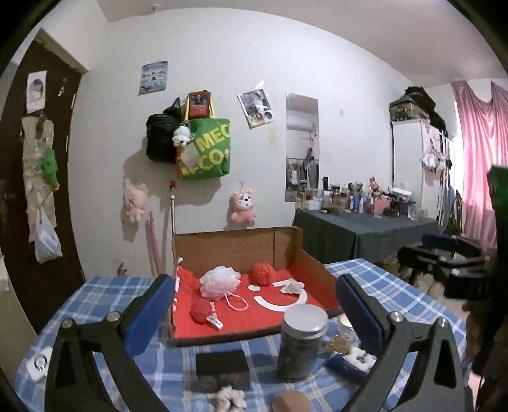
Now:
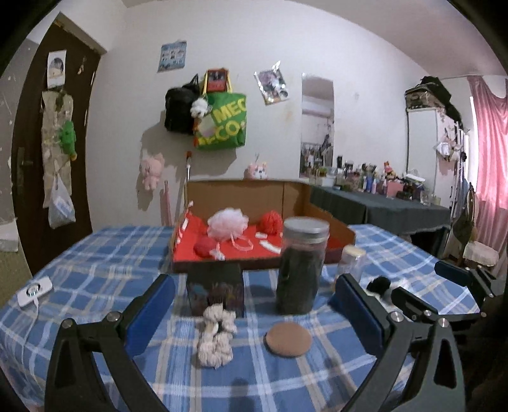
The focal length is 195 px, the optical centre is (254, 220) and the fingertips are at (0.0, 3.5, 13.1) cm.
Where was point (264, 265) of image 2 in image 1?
[261, 333]
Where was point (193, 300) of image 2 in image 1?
[204, 384]
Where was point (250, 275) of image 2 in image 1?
[250, 344]
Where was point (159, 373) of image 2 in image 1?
out of view
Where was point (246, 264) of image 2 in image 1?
[245, 336]
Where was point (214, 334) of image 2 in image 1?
[227, 409]
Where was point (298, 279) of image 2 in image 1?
[298, 361]
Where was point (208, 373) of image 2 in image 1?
out of view
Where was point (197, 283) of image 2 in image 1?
[207, 375]
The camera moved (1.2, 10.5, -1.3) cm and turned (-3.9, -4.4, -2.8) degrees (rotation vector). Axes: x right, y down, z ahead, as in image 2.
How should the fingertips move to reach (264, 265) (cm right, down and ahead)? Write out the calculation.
Match in image 1: (261, 333)
Lens distortion: too large to triangulate
Estimated depth ≈ 32.8 cm
Right of the camera ≈ 1.6 cm
Down from the camera ≈ 7.7 cm
From the fingertips = (right, down, depth) - fingertips = (1.6, 7.7, 32.8) - (0.0, 3.5, 13.1) = (1.6, 4.2, 19.7) cm
Would the fingertips close on that exact spot? no
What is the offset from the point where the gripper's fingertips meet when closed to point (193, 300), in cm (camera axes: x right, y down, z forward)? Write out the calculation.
Match in image 1: (204, 384)
Lens distortion: too large to triangulate
Estimated depth ≈ 21.6 cm
Right of the camera ≈ -7.5 cm
Down from the camera ≈ 9.8 cm
From the fingertips = (right, down, depth) - fingertips = (-7.5, 9.8, 21.6) - (0.0, 3.5, 13.1) = (-7.5, 6.3, 8.5) cm
Would the fingertips close on that exact spot? no
